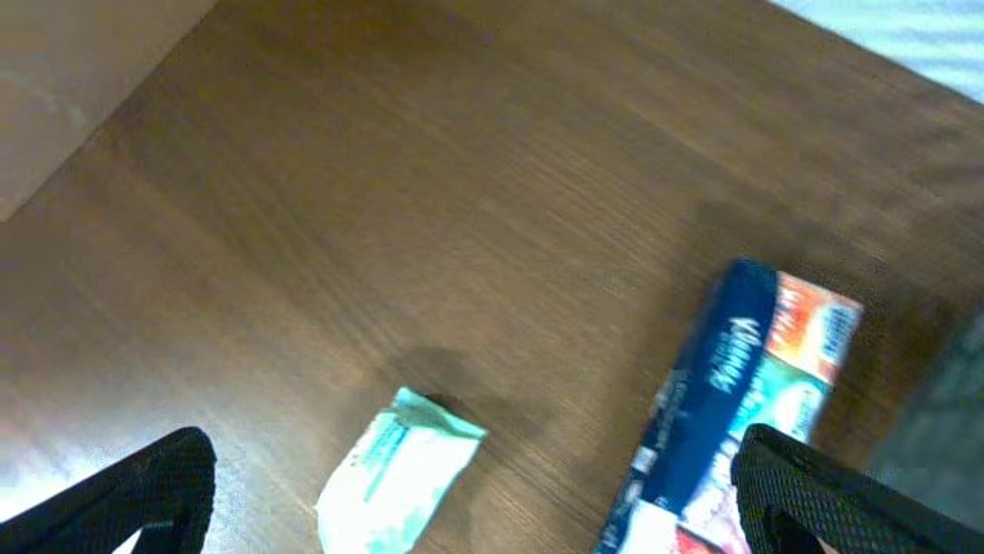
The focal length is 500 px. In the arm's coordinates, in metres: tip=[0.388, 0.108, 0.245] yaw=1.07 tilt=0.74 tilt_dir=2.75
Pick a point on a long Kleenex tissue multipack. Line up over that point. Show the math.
Long Kleenex tissue multipack: at (754, 374)
Where the gripper would land: (526, 430)
Gap right in the image ≈ 0.128 m
Gap up in the image ≈ 0.031 m
Image right, in the arm's axes = (cos(yaw), sin(yaw)) = (cos(1.07), sin(1.07)) = (0.480, 0.877)
Image up, in the arm's axes = (-sin(yaw), cos(yaw)) = (-0.877, 0.480)
Move = gap right × image right + gap up × image up = 0.128 × (0.480, 0.877) + 0.031 × (-0.877, 0.480) = (0.034, 0.127) m
Target = tip + move = (0.388, 0.108) + (0.034, 0.127) = (0.422, 0.235) m
Distance to move = √(0.034² + 0.127²) = 0.131 m
Already lined up (within 0.02 m)? 0.131 ≥ 0.02, so no
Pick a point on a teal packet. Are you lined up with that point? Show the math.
Teal packet: at (388, 485)
Where the gripper would land: (526, 430)
Gap right in the image ≈ -0.082 m
Gap up in the image ≈ -0.031 m
Image right, in the arm's axes = (cos(yaw), sin(yaw)) = (cos(1.07), sin(1.07)) = (0.480, 0.877)
Image up, in the arm's axes = (-sin(yaw), cos(yaw)) = (-0.877, 0.480)
Move = gap right × image right + gap up × image up = -0.082 × (0.480, 0.877) + (-0.031) × (-0.877, 0.480) = (-0.012, -0.087) m
Target = tip + move = (0.388, 0.108) + (-0.012, -0.087) = (0.376, 0.021) m
Distance to move = √((-0.012)² + (-0.087)²) = 0.088 m
Lined up (within 0.02 m)? 0.088 ≥ 0.02, so no
